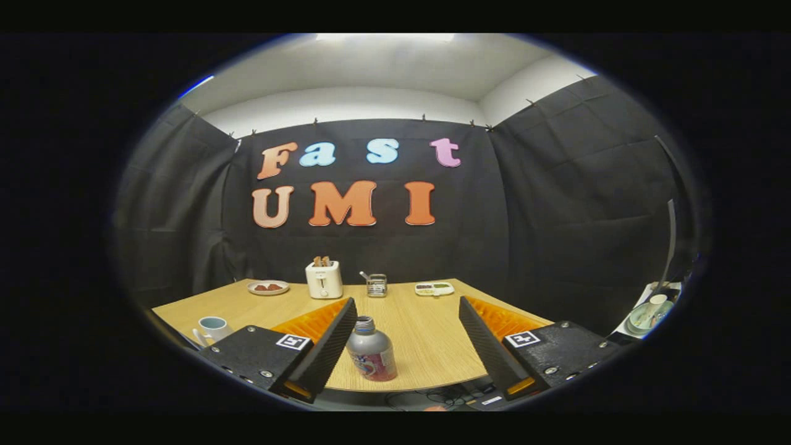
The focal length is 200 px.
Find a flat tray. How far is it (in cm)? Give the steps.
Position in the image: (434, 288)
Endpoints: (414, 288), (454, 288)
Apparent size = 454 - 414 = 40 px
Physical size ≈ 21.4 cm
Depth = focal length × physical size / apparent size = 200 × 21.4 / 40 = 107.0 cm
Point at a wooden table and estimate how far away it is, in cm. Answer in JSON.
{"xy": [426, 346], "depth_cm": 45.6}
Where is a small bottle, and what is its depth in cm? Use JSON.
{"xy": [371, 353], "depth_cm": 26.1}
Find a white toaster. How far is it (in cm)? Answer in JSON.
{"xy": [324, 279], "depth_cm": 80.9}
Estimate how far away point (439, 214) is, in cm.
120.2
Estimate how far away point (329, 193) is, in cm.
111.9
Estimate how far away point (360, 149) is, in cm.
117.3
